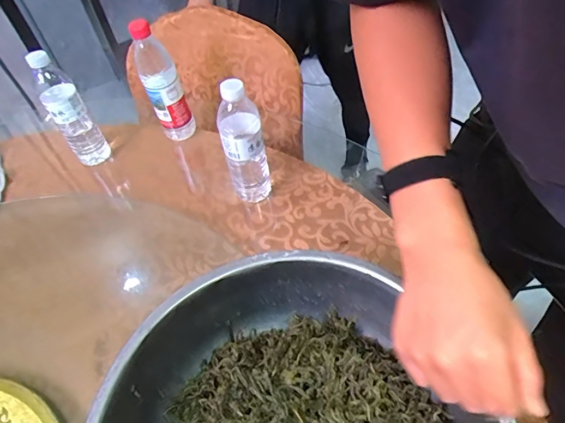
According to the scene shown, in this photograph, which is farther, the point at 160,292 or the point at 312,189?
the point at 312,189

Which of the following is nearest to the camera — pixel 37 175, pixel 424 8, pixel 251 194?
pixel 424 8

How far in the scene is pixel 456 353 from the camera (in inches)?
10.91

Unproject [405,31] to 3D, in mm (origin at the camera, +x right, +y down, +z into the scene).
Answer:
(101, -149, 328)

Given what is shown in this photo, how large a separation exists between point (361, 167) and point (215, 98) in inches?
32.80

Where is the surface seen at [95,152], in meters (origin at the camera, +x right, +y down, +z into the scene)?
(-0.358, -0.113, 0.762)

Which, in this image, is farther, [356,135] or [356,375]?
[356,135]

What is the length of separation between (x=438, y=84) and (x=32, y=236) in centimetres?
66.9

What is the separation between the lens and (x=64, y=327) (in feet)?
1.90

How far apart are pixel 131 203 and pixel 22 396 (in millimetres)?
326

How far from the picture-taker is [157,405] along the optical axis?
42.3cm

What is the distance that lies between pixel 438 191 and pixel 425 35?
131 mm

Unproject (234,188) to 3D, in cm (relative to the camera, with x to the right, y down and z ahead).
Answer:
(-8.5, -4.0, 70.3)

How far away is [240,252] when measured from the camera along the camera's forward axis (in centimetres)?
63.0

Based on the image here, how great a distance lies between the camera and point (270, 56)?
0.78 meters

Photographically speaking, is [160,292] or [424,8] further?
[160,292]

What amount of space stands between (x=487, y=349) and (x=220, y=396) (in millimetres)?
256

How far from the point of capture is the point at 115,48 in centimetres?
209.7

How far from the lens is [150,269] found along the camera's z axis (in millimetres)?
618

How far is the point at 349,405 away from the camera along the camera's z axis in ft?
1.32

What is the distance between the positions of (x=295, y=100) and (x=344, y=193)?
0.26 metres

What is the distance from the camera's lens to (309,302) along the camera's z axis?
0.48 meters

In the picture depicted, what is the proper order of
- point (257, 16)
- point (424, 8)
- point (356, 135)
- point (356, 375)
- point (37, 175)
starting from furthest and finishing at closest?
point (356, 135), point (257, 16), point (37, 175), point (356, 375), point (424, 8)
